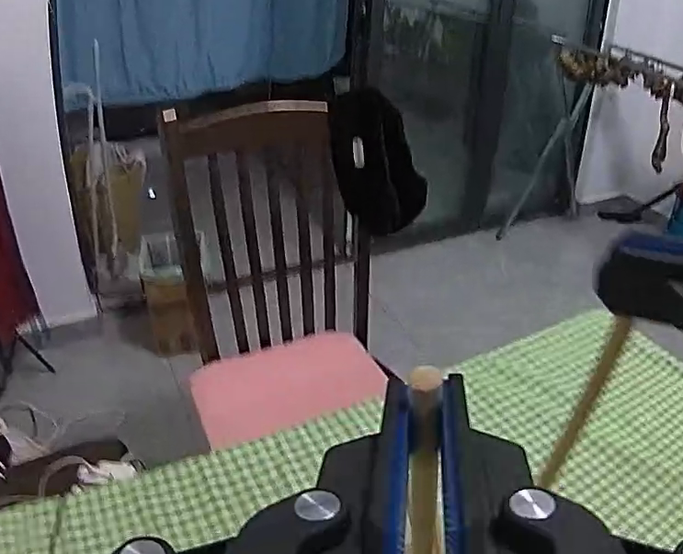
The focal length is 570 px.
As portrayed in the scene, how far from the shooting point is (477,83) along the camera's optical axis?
7.491 feet

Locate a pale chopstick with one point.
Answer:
[425, 519]

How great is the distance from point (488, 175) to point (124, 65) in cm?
194.4

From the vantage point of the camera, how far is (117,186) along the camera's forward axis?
213.6 centimetres

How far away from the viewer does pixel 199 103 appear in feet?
9.673

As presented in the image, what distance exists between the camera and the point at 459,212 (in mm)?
2600

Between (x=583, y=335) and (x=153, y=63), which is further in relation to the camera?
(x=153, y=63)

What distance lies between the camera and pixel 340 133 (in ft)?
3.395

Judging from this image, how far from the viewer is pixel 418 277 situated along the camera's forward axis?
231.6cm

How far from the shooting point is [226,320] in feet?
6.663

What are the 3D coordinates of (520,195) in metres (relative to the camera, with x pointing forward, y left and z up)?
(2.675, -0.882, 0.405)

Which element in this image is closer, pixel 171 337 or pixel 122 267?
pixel 171 337

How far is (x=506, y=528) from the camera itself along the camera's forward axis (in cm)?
8.6

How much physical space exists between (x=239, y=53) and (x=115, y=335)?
68.11 inches

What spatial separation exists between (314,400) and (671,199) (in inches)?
97.40

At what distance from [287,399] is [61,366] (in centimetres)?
115.9

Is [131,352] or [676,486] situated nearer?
[676,486]

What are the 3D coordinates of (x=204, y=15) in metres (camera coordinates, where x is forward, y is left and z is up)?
(2.701, 0.760, 1.362)
